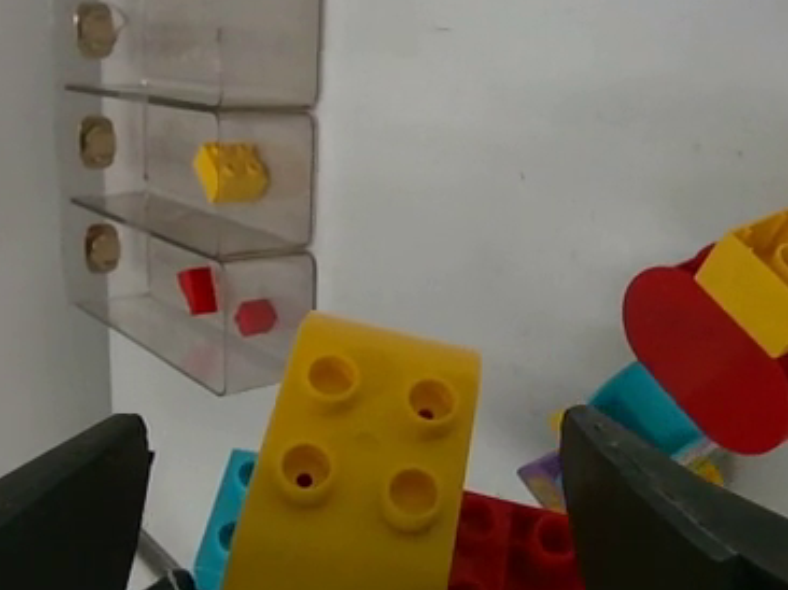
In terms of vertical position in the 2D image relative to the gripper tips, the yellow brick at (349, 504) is further down.
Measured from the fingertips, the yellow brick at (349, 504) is 1.0 inches away.
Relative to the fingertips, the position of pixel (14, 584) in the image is lower.
